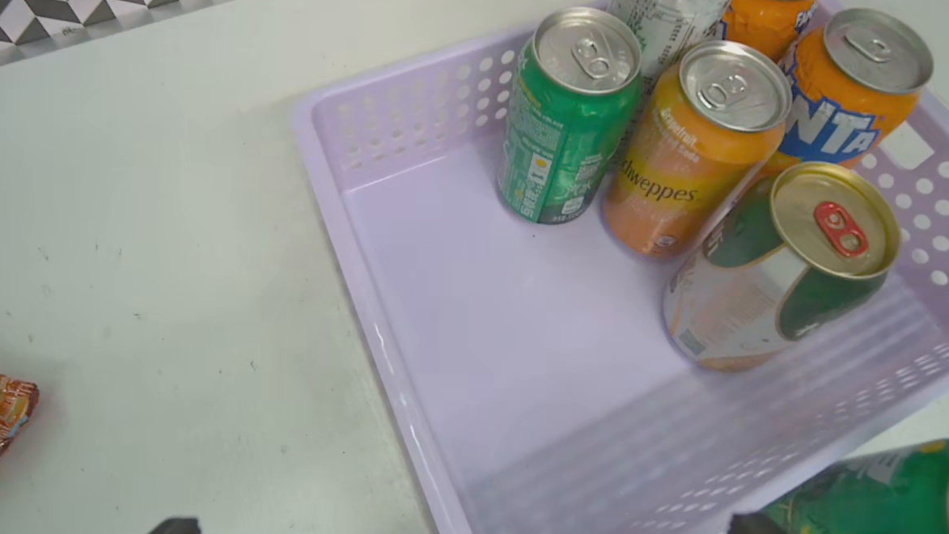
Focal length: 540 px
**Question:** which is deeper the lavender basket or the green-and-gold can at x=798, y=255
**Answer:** the lavender basket

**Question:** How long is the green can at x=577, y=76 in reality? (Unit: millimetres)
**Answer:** 121 mm

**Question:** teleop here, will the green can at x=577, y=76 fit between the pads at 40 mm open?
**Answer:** no

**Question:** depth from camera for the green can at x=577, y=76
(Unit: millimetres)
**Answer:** 269 mm

